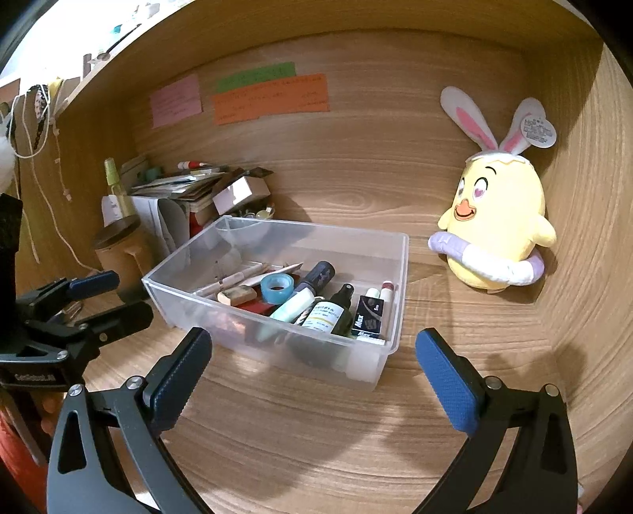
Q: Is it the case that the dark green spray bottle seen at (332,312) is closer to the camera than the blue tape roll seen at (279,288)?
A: yes
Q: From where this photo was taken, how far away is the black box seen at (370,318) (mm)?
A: 230 millimeters
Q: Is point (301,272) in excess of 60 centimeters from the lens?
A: no
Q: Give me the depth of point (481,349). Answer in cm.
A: 20.2 centimeters
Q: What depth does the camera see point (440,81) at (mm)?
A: 245 millimeters
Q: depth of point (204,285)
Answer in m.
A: 0.312 meters
